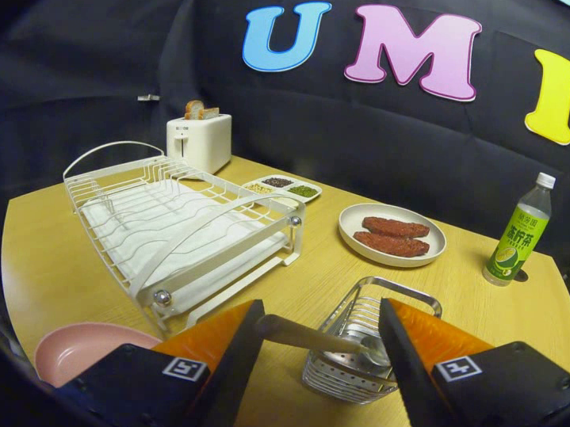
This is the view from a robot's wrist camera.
How far is it from the point at [241, 234] over to the tabletop @ [504, 302], in meters? Answer in a sentence.

The Euclidean distance from the point at [241, 234] to the tabletop @ [504, 302] measures 0.430 meters.

Estimate the distance between the camera and the tabletop @ [504, 302]. Report lengths in meters. Answer in a sentence.

In this image, the depth of the tabletop @ [504, 302] is roughly 0.259 meters.

Please compute the straight-line distance between the point at [217, 104] and the point at [368, 147]. Report lengths in meters. Answer in a sentence.

Measured in 3D, the distance from the point at [217, 104] to the point at [368, 147] is 0.556 meters.

Estimate how far from the lens the point at [368, 147] is. Report lengths in meters. Answer in a sentence.

The point at [368, 147] appears at a camera distance of 0.613 meters.

Please tell me the depth of the point at [461, 379] as seen from the camera. Report lengths in meters. Answer in a sentence.

From the lens, the point at [461, 379] is about 0.050 meters away.

Looking at this photo, is the point at [241, 234] farther from the camera than the point at [217, 104]? Return a boolean.

False

